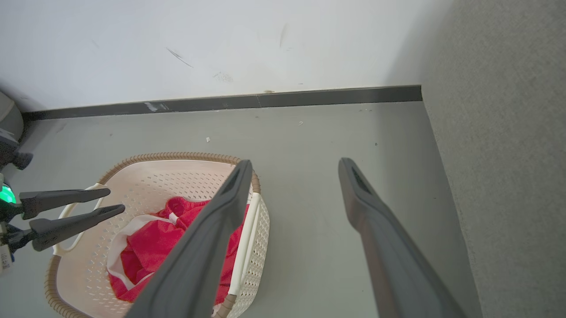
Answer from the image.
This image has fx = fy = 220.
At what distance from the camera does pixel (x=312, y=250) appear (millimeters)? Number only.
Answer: 376
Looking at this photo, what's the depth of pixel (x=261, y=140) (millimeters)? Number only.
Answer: 533
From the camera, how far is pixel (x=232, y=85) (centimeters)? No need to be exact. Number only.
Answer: 55
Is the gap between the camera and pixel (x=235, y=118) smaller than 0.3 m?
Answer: no
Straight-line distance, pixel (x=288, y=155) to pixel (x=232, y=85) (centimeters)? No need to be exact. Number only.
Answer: 23
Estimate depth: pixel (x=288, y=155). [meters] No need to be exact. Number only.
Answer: 0.49
